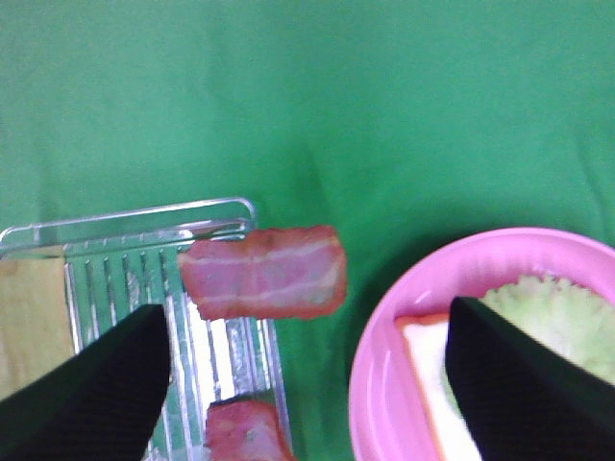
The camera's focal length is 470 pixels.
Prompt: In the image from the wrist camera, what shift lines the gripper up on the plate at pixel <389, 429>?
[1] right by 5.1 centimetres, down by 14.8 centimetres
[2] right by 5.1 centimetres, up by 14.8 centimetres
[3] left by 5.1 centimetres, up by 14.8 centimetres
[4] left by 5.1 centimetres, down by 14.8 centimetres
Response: [1] right by 5.1 centimetres, down by 14.8 centimetres

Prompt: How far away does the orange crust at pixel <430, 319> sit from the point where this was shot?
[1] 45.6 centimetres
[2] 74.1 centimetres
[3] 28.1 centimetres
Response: [3] 28.1 centimetres

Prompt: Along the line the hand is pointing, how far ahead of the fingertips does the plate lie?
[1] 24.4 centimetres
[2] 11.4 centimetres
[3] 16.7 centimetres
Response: [2] 11.4 centimetres

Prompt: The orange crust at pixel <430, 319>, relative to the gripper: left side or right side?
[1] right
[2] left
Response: [1] right

